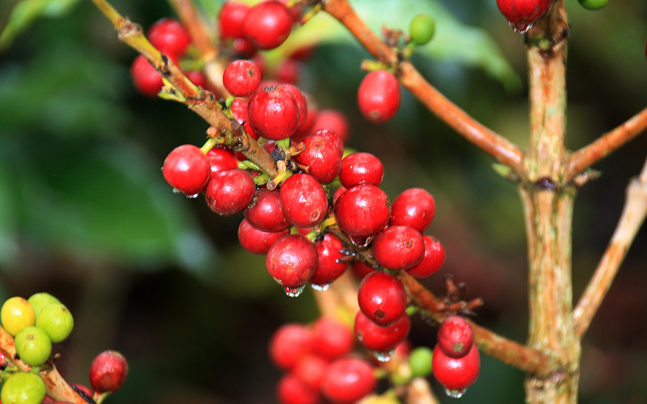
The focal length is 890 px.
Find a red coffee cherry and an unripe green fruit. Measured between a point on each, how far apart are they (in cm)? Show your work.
Red coffee cherry: pixel (381, 298), depth ≈ 25.5 cm
Unripe green fruit: pixel (55, 321), depth ≈ 26.0 cm
Difference in the image plane ≈ 9.5 cm
Depth difference = 26.0 − 25.5 = 0.5 cm
Distance = √(difference in the image plane² + depth difference²) = √(9.5² + 0.5²) = 9.5 cm
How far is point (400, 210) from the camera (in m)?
0.269
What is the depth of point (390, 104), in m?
0.315
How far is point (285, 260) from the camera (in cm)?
24.4
